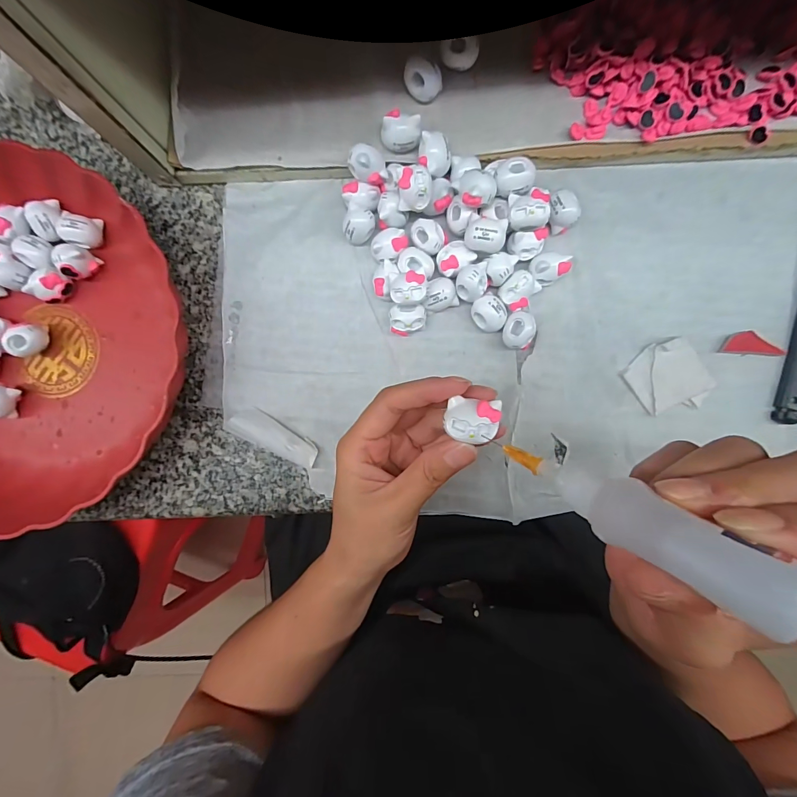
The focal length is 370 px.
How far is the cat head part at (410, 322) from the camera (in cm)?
25.7
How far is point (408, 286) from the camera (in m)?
0.232
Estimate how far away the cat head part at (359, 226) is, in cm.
25.7
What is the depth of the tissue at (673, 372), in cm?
25.2
